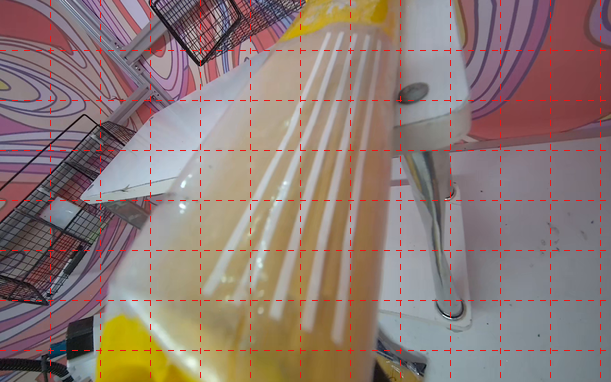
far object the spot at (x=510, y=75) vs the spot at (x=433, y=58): the spot at (x=510, y=75)
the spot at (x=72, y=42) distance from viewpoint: 21.0 inches
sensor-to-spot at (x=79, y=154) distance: 20.5 inches
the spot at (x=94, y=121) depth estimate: 21.3 inches
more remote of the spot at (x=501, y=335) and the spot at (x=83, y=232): the spot at (x=83, y=232)
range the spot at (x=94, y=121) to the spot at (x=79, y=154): 3.3 inches
